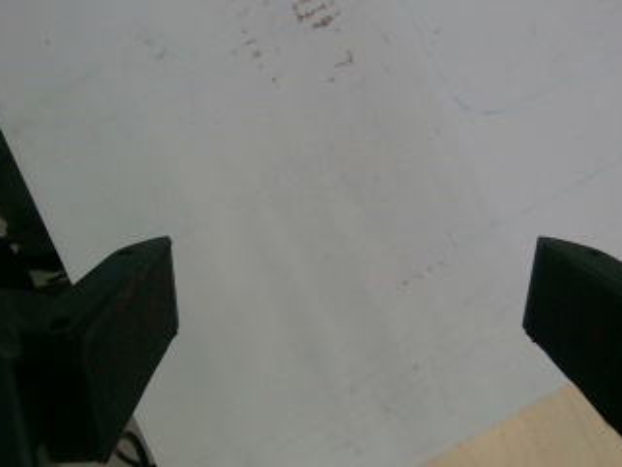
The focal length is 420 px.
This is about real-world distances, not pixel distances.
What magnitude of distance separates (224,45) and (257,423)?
0.877 feet

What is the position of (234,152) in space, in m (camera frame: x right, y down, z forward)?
(-0.055, -0.057, 0.300)

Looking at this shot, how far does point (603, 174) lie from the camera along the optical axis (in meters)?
0.314

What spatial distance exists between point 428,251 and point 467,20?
0.581 feet

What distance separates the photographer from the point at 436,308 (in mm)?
301

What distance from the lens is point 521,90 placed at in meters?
0.315

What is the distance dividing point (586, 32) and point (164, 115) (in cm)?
32.3

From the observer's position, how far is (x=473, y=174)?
1.012 ft

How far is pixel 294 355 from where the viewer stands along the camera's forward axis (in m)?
0.293

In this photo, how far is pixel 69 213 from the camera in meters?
0.291

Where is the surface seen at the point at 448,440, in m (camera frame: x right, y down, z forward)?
(0.096, 0.145, 0.295)

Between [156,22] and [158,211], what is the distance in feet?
0.450

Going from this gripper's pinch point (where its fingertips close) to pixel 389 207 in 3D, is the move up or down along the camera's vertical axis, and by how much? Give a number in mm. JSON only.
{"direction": "up", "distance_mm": 25}

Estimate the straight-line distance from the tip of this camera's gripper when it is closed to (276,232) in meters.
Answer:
0.189

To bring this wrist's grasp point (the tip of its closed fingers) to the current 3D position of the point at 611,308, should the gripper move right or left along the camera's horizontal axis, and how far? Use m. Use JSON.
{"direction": "right", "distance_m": 0.044}

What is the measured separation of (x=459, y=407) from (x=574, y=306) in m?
0.247

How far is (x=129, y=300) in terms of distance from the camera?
7.5cm

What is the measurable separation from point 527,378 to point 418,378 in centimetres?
7.9

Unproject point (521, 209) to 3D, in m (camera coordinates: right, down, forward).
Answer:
(0.154, -0.018, 0.309)

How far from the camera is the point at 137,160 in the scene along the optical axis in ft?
0.971

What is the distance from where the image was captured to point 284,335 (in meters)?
0.294

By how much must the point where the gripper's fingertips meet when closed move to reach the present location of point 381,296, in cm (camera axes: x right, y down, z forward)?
(4.1, 3.8, 18.7)
